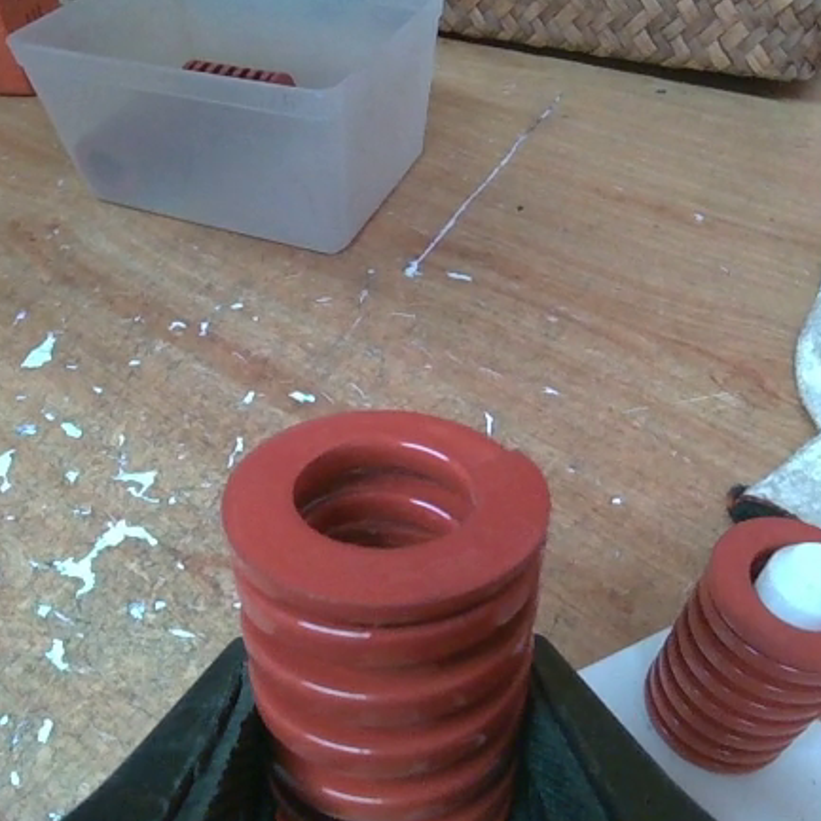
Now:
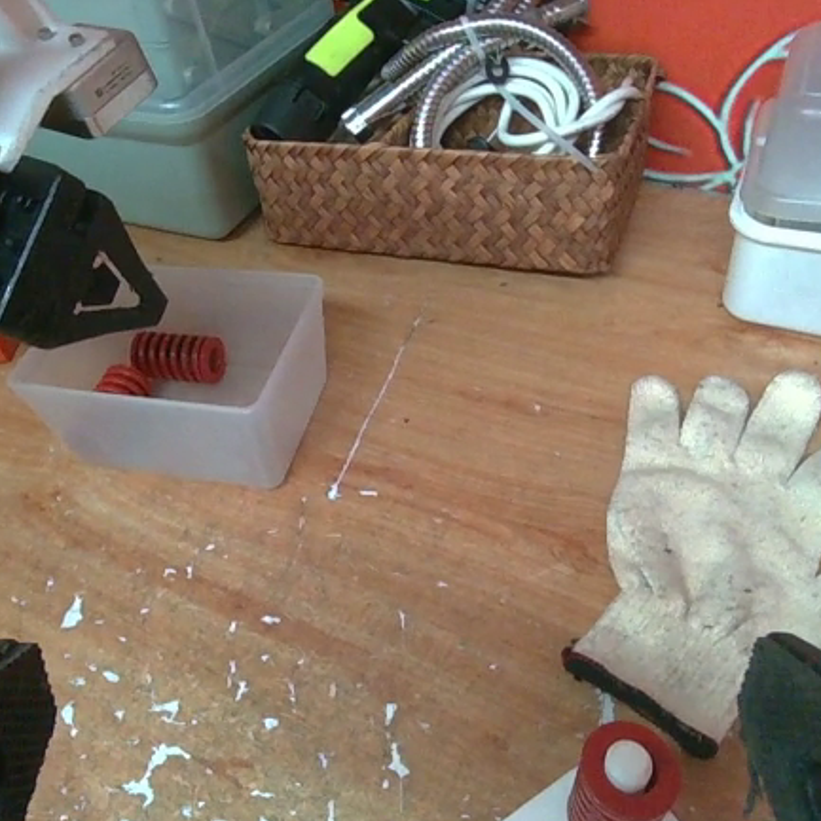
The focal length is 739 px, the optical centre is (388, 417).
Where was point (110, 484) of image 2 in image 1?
[124, 225]
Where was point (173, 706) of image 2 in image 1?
[147, 477]
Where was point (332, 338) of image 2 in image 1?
[434, 117]
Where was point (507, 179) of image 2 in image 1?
out of view
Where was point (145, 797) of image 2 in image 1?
[82, 582]
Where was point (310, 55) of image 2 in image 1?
out of view
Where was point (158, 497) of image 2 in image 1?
[181, 245]
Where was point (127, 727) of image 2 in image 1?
[79, 492]
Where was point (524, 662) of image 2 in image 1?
[664, 503]
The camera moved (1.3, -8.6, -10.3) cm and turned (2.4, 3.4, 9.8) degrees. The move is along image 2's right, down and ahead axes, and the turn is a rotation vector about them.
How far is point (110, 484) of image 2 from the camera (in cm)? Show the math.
Same point in image 1: (124, 225)
Lens distortion: small
With the camera's turn undone = (124, 225) rotated by (-2.4, -3.4, -9.8) degrees = (49, 305)
Shift in y = 305 − 484 = -179 px
Pixels from centre = 305 − 417 = -112 px
Depth = (focal length × move down − pixels from centre × move ahead) / shift = (739 × (-8.6) − (-112) × (-10.3)) / (-179) = (-6355.4 − 1153.6) / (-179) = -7509 / (-179) = 41.9 cm
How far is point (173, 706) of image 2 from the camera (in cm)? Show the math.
Same point in image 1: (147, 477)
Lens distortion: small
With the camera's turn undone = (147, 477) rotated by (-2.4, -3.4, -9.8) degrees = (113, 555)
Shift in y = 555 − 706 = -151 px
Pixels from centre = 555 − 417 = 138 px
Depth = (focal length × move down − pixels from centre × move ahead) / shift = (739 × (-8.6) − 138 × (-10.3)) / (-151) = (-6355.4 − (-1421.4)) / (-151) = -4934 / (-151) = 32.7 cm
